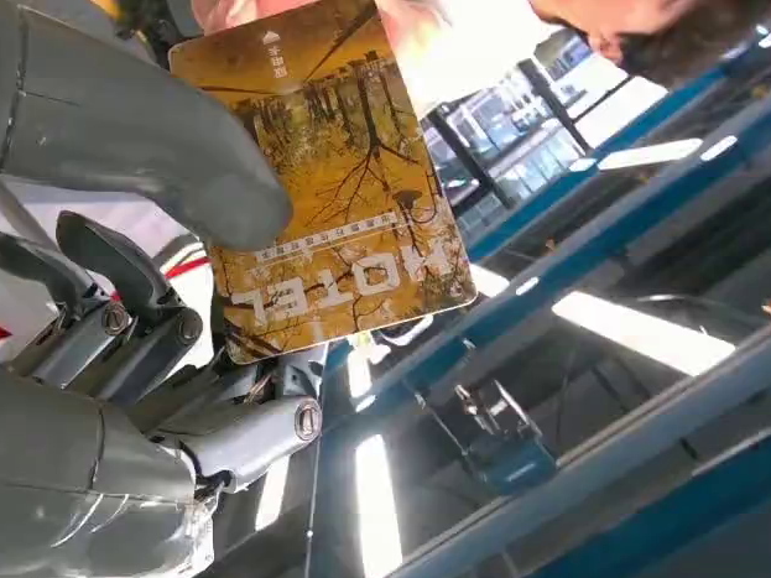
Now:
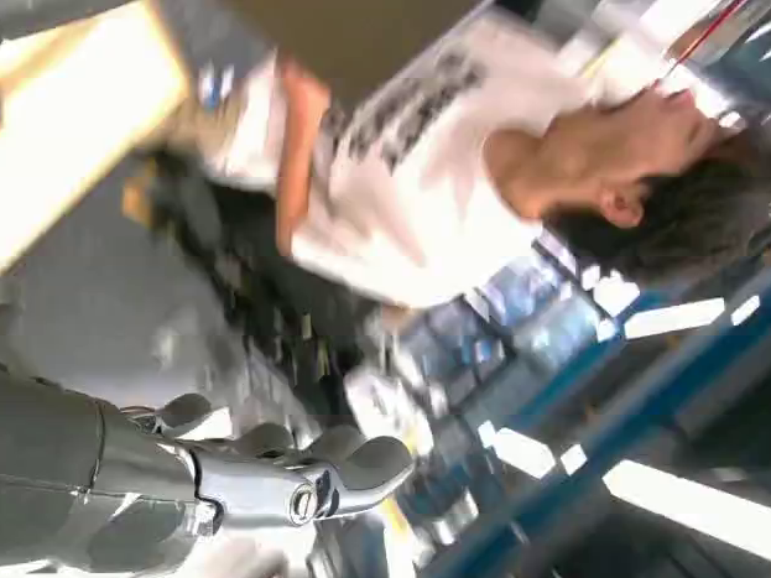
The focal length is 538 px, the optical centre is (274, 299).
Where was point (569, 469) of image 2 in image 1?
[520, 291]
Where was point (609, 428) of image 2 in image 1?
[565, 256]
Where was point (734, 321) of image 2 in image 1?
[708, 156]
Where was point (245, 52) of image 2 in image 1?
out of view
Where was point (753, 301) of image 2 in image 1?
[730, 137]
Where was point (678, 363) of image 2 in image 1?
[643, 197]
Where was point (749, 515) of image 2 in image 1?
[668, 331]
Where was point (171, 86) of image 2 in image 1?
out of view
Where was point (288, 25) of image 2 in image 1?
out of view
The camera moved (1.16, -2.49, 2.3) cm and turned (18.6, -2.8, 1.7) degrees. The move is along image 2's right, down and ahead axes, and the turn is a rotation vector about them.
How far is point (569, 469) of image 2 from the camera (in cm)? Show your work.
In image 1: (520, 291)
Lens distortion: small
Without the rotation = (520, 291) rotated by (-18.6, 2.8, -1.7) degrees = (568, 465)
Shift in y = 465 - 469 = -4 px, too small to triangulate
Depth by eye ~ 287.8 cm
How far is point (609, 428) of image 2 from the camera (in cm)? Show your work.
In image 1: (565, 256)
Lens distortion: small
Without the rotation = (565, 256) rotated by (-18.6, 2.8, -1.7) degrees = (609, 425)
Shift in y = 425 - 428 = -3 px, too small to triangulate
Depth by eye ~ 287.9 cm
